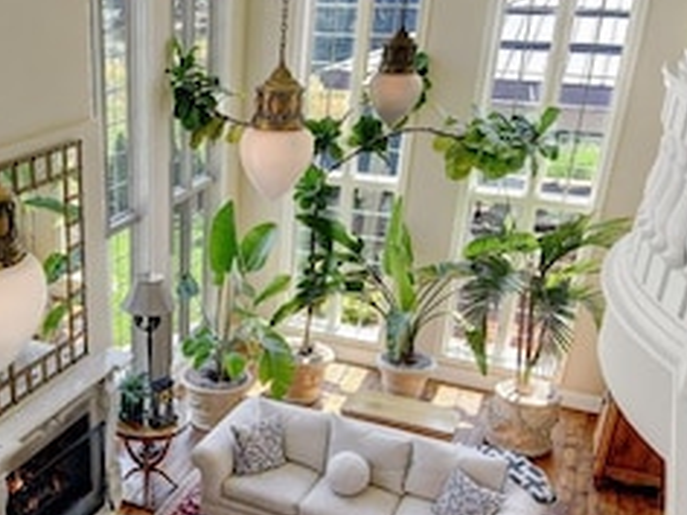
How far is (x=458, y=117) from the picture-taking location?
847 cm

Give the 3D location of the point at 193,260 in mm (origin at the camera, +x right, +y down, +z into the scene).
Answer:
(-1488, 29, 8477)

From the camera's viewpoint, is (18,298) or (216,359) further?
(216,359)

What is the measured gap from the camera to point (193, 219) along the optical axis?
8333 millimetres

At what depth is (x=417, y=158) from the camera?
8.62 m

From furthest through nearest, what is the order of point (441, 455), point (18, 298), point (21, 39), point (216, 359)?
point (216, 359) → point (441, 455) → point (21, 39) → point (18, 298)

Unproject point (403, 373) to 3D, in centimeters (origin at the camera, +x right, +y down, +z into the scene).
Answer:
(52, 114, 853)

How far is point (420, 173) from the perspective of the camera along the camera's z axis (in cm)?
865

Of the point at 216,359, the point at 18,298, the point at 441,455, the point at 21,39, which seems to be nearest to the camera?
the point at 18,298

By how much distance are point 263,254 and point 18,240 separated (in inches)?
235

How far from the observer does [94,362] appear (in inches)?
230

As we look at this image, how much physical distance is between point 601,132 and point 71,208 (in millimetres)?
4891

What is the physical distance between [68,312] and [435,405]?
385cm

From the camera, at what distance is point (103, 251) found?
5.89 meters

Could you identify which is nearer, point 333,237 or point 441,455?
point 441,455

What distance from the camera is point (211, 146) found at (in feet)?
28.2

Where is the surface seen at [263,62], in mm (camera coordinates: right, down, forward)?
(-849, -1865, 8843)

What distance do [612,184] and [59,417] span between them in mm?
5205

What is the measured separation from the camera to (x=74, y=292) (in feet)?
18.4

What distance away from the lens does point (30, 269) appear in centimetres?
217

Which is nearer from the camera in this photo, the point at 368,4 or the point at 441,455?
the point at 441,455

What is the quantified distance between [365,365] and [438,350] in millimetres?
780

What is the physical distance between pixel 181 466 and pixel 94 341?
183 centimetres
